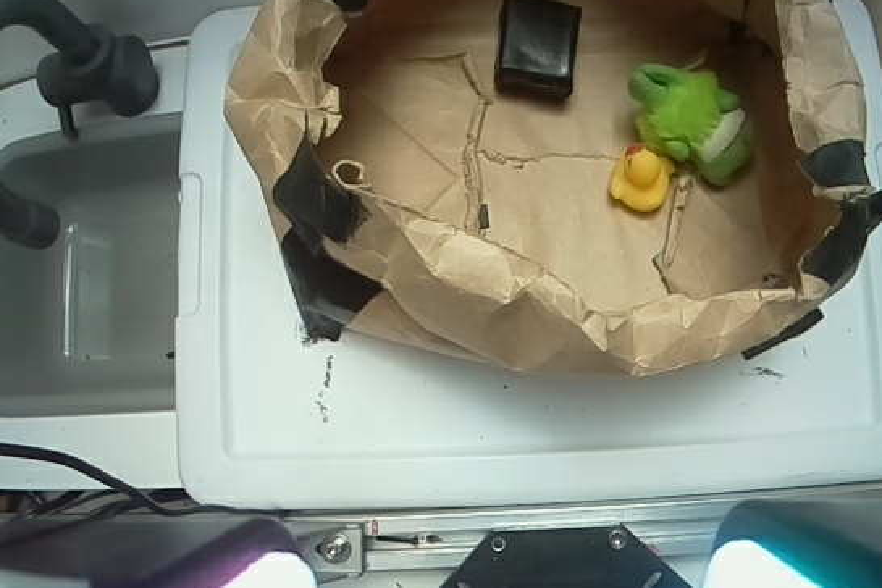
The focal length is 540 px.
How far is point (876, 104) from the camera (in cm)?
30.9
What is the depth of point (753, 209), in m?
0.285
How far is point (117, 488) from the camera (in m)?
0.298
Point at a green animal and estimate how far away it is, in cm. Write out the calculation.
Position in the image: (690, 120)
Endpoints: (630, 82), (752, 150)
Apparent size = √((752 - 630)² + (150 - 82)²) = 140 px
Physical size ≈ 7.3 cm
Depth = focal length · physical size / apparent size = 540 · 7.3 / 140 = 28.2 cm
